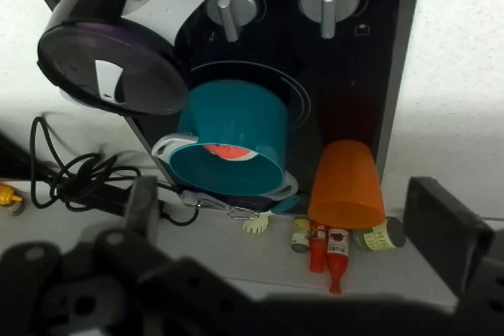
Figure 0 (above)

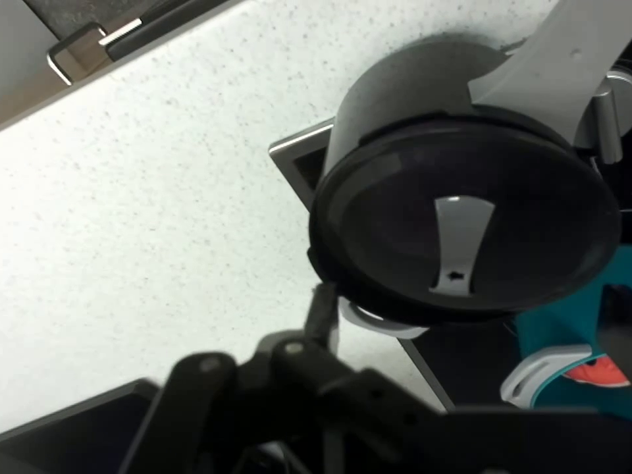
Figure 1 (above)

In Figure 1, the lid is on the right.
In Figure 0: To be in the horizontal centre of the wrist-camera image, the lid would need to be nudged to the right.
